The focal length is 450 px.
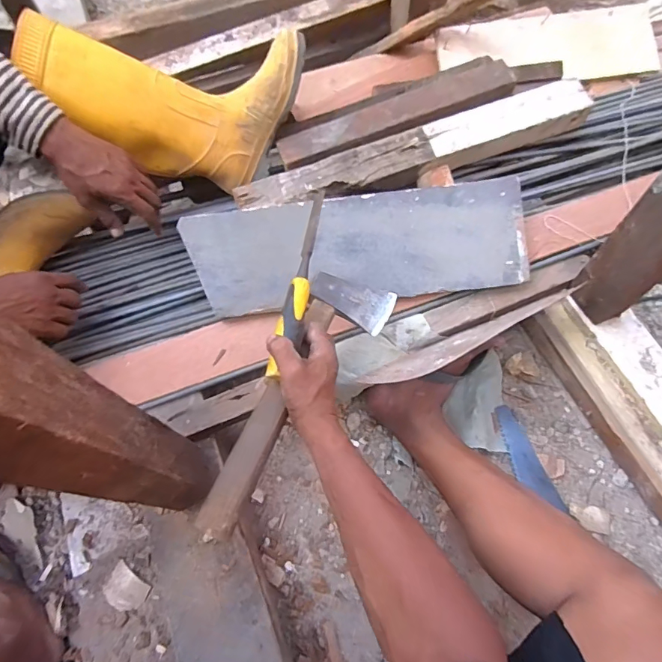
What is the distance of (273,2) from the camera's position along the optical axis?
0.863 m

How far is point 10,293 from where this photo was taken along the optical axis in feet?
1.799

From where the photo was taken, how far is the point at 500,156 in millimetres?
760

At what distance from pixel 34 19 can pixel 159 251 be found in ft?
1.093

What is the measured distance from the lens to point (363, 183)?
0.694 meters

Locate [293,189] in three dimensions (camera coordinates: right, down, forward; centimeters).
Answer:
(-5.7, -21.7, 69.3)

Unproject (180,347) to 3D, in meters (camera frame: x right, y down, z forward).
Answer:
(-0.220, 0.024, 0.664)

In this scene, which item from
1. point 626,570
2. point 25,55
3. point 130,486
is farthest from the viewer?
point 25,55

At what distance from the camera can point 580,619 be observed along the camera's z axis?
0.419 m

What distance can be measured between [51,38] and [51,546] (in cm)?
71.2

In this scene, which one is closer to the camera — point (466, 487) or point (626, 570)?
point (626, 570)

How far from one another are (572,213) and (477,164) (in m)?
0.168

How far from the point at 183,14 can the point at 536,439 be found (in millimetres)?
978

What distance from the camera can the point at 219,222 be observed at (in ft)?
2.137

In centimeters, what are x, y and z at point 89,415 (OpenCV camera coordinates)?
(-16.9, 5.9, 31.8)

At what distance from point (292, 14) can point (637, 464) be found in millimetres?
958

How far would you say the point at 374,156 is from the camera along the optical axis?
702 mm

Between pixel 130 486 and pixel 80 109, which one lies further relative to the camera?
pixel 80 109

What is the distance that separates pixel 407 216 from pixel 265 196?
0.711 feet

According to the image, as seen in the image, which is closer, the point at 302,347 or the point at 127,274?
the point at 302,347

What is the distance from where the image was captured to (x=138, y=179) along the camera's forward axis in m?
0.630

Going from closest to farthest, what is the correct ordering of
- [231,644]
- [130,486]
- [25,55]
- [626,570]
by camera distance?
[130,486] → [626,570] → [231,644] → [25,55]

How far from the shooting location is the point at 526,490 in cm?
53.5
